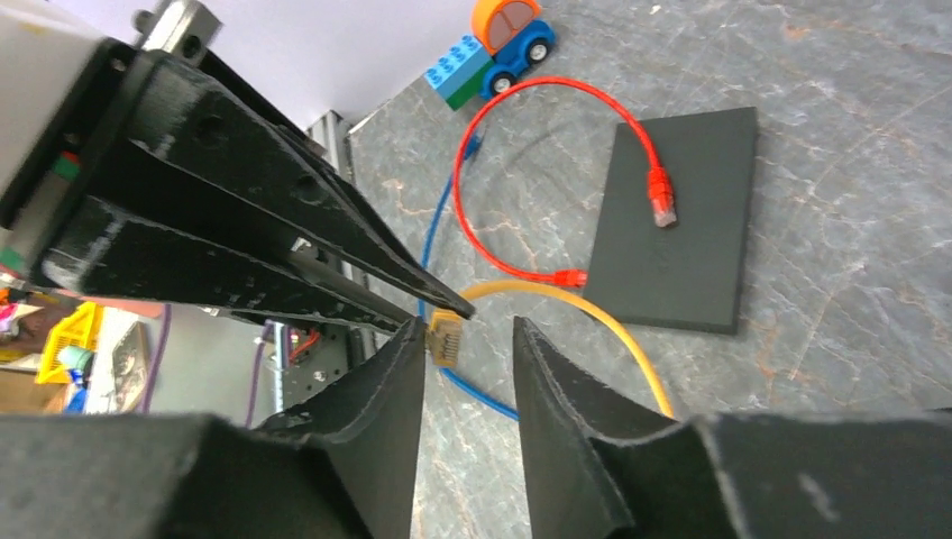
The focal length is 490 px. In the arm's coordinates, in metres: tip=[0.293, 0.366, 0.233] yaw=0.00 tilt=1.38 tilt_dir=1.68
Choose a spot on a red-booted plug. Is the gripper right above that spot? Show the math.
Red-booted plug: pixel (659, 182)
Going straight down, the gripper lands at: (643, 425)
Offset right in the picture ≈ 0.045 m
Offset up in the picture ≈ 0.155 m
Picture right, in the arm's axes = (cos(yaw), sin(yaw)) = (cos(0.00), sin(0.00)) = (1.000, 0.000)
Picture up, in the arm's axes = (-sin(yaw), cos(yaw)) = (0.000, 1.000)
Move = offset right × picture right + offset up × picture up = 0.045 × (1.000, 0.000) + 0.155 × (0.000, 1.000) = (0.045, 0.155) m
Goal = tip + move = (0.293, 0.366) + (0.045, 0.155) = (0.338, 0.521) m
Distance to move = √(0.045² + 0.155²) = 0.161 m
Lined up (within 0.02 m)? 0.161 ≥ 0.02, so no
